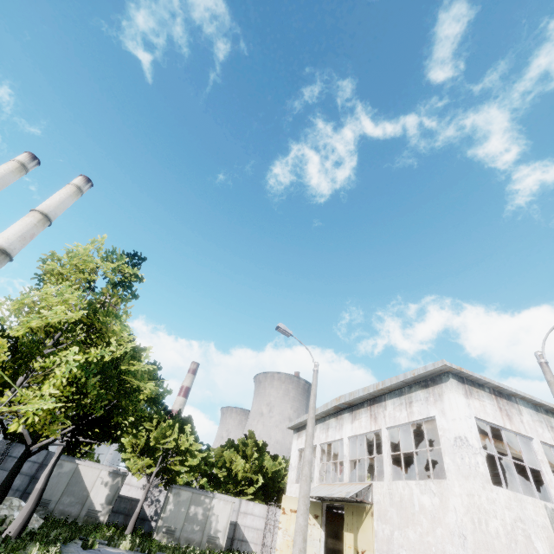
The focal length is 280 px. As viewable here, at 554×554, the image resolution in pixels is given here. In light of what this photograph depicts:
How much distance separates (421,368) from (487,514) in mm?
5984

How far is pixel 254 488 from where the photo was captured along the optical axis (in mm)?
27812

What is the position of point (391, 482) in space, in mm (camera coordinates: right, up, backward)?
(6046, -10837, -14602)

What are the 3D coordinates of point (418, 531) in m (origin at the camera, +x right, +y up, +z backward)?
(6.29, -11.30, -12.32)

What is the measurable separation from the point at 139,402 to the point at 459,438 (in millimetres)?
14946

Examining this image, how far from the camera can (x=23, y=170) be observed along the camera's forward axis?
117 ft

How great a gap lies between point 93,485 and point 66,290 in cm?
1984

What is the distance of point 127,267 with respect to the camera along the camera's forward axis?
1104 cm

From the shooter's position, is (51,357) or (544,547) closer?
(51,357)

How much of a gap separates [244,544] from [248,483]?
178 inches

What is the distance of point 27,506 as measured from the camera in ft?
44.0

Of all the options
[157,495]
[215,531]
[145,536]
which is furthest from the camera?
[157,495]

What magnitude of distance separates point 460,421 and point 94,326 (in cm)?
1547

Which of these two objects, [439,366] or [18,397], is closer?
[18,397]

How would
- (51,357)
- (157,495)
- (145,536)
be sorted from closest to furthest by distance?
1. (51,357)
2. (145,536)
3. (157,495)

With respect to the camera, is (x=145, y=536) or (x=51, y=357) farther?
(x=145, y=536)

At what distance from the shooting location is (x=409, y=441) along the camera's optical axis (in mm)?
24328

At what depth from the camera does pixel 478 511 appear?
10508 mm

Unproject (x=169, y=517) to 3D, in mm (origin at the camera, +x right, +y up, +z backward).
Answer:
(-8255, -18401, -21219)

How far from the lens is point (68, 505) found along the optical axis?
19625mm

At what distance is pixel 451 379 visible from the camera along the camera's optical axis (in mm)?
13758

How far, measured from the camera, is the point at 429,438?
21594 mm

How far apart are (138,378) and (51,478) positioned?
626 inches
